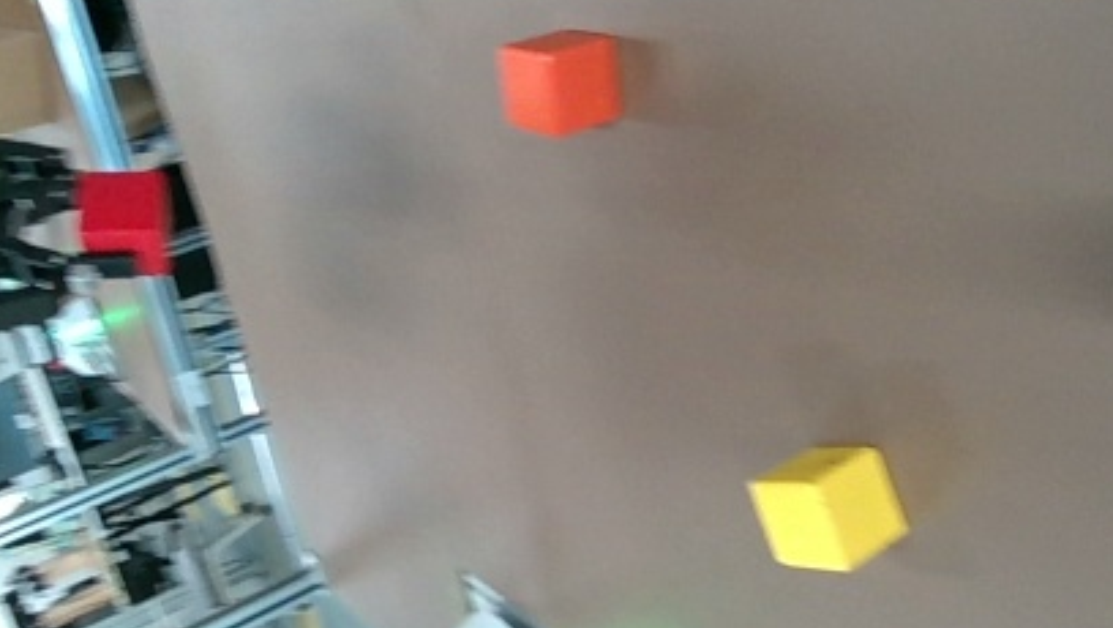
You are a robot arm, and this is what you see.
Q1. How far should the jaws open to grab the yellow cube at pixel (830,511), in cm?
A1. around 7cm

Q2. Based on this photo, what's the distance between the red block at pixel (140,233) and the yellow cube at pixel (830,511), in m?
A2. around 0.42m

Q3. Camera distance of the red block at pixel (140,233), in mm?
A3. around 637mm

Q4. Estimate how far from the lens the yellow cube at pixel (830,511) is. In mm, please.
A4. around 533mm

